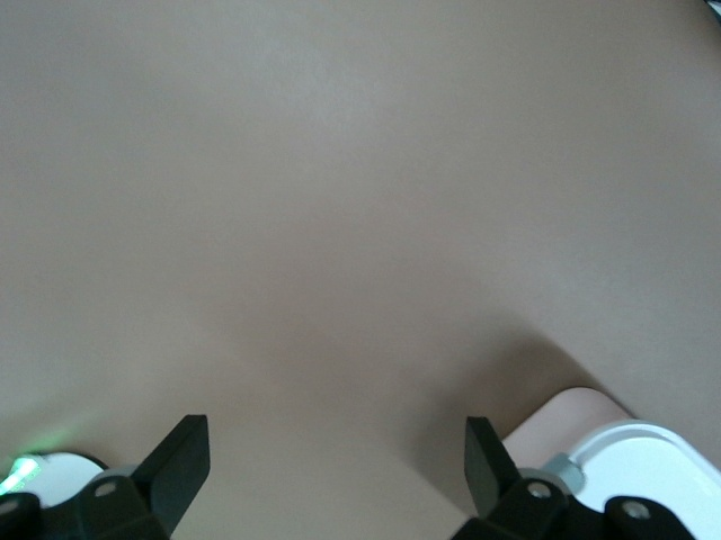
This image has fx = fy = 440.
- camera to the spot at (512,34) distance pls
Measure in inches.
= 19.0
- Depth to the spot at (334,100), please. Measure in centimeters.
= 51.2
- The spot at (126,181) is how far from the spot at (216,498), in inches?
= 18.1
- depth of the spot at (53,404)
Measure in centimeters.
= 62.0
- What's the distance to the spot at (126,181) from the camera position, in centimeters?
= 54.8
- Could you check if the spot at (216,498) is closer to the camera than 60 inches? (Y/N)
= Y
